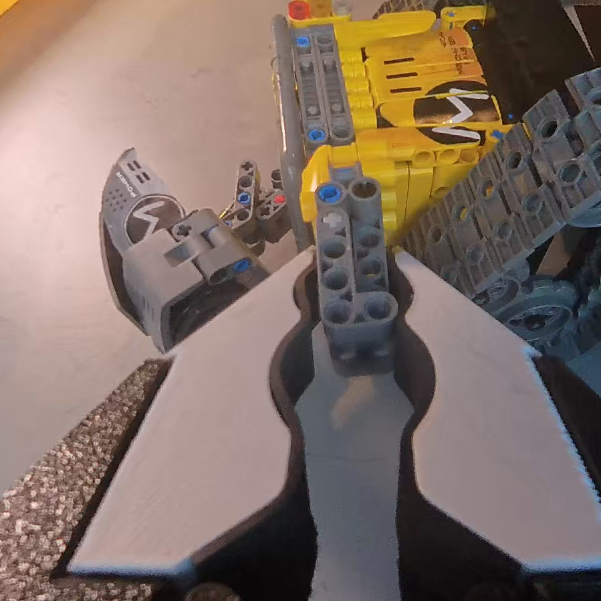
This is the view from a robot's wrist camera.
how much behind pixel <63, 409> is pixel <202, 159>
I need it in centimeters. Number only.
Answer:
7.1
From where the camera is, is pixel <372, 489> the more distant one compared to pixel <78, 249>?
Answer:
nope
Which is closer to the camera if you compare pixel <394, 358> and pixel <27, 444>?
Answer:
pixel <394, 358>
Tell me how far into the scene pixel <569, 335> sits, measured from the camera. I need it in centimeters. Number only.
Answer:
18.8
I want to know how far pixel <78, 249> is from pixel <569, 335>. I need it in centimeters. Number only.
Answer:
23.0
